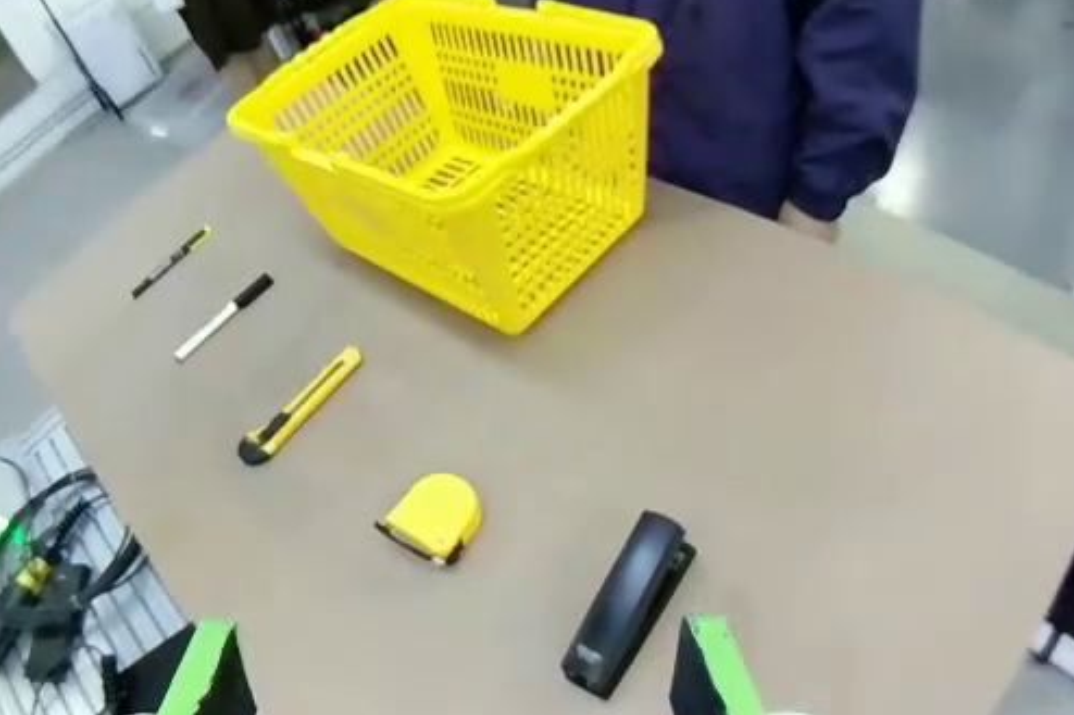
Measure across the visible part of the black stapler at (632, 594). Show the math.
Real size ~ 11.7 cm
Edges: (578, 686), (676, 523)
Size in pixels = sqrt((676 - 578)**2 + (686 - 523)**2) = 190 px
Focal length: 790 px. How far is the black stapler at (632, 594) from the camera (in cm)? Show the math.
Distance from the camera = focal length * real size / size in pixels = 790 * 11.7 / 190 = 48.6 cm
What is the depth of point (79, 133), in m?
4.064
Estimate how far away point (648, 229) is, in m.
0.714
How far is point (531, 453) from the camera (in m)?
0.605
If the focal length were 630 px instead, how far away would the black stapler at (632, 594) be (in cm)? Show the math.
Distance from the camera = focal length * real size / size in pixels = 630 * 11.7 / 190 = 38.8 cm
